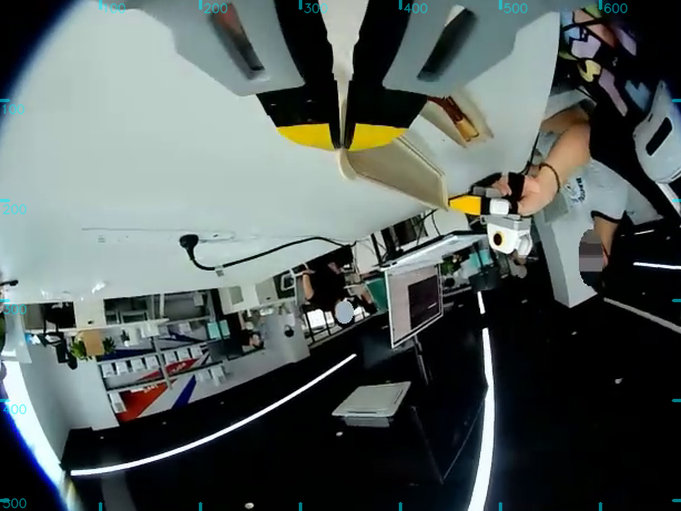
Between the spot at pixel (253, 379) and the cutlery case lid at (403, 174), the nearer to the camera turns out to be the cutlery case lid at (403, 174).
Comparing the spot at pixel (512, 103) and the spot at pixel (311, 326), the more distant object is the spot at pixel (311, 326).
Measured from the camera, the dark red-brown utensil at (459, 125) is 0.2 m away.
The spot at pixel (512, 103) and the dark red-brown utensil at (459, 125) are 0.1 m apart.
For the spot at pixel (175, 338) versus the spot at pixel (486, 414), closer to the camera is the spot at pixel (486, 414).
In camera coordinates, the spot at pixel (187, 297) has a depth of 4.0 m.
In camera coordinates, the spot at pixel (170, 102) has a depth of 0.1 m.
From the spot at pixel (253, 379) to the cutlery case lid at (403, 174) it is 5.7 m.
